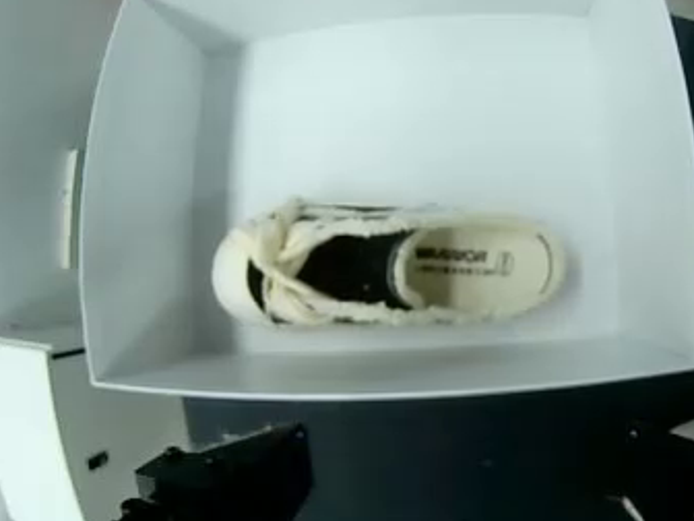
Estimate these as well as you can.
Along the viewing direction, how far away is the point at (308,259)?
30.1 centimeters

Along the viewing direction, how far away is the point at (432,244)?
31.3 centimeters

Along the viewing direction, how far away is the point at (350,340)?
34.8 centimeters

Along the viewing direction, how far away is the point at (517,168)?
32.1 centimeters

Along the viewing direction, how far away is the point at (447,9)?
33.2 centimeters

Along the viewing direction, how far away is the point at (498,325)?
31.9 centimeters

